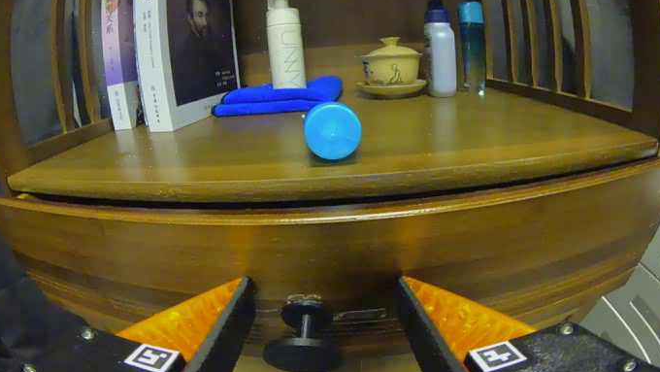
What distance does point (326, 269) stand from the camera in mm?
143

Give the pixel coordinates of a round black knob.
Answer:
(304, 338)

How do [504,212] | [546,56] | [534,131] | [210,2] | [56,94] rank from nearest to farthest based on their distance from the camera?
[504,212] < [534,131] < [56,94] < [546,56] < [210,2]

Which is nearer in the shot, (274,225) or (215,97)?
(274,225)

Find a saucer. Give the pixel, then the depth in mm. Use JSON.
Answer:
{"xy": [392, 91], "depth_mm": 349}

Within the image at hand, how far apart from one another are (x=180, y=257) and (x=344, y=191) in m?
0.091

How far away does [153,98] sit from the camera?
27.6cm

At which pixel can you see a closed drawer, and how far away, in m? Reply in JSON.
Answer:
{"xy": [325, 251], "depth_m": 0.139}

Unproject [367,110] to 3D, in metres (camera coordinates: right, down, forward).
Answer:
(0.038, -0.087, 0.310)

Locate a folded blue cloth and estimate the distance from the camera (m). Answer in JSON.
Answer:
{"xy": [277, 97], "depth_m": 0.331}

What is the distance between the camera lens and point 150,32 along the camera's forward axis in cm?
24.0

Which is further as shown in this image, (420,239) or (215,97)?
(215,97)

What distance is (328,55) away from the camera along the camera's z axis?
0.448 m

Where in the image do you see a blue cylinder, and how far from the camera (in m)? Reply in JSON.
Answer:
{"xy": [332, 131], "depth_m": 0.167}

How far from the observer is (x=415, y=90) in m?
0.353

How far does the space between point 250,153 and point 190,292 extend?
4.22 inches

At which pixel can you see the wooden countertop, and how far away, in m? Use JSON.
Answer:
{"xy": [470, 159], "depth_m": 0.161}

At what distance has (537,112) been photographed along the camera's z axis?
9.75 inches

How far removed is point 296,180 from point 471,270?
0.341 ft

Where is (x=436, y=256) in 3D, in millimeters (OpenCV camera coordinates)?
(50, 39, 141)

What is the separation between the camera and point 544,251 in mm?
143

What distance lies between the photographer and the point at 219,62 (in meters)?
0.357

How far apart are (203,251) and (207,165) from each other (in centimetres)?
7.1
